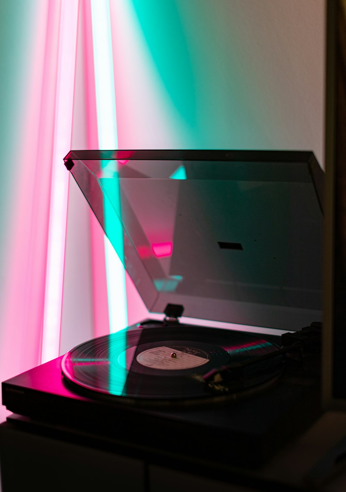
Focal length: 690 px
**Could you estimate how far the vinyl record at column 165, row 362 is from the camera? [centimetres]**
approximately 94.9 centimetres

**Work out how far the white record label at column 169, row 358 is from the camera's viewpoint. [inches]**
approximately 38.0 inches

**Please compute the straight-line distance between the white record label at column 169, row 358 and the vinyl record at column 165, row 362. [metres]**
approximately 0.017 metres

